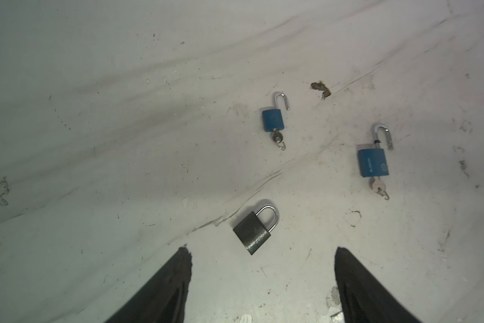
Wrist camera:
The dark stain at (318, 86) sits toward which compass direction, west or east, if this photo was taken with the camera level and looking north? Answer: east
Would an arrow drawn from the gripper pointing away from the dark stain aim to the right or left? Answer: left
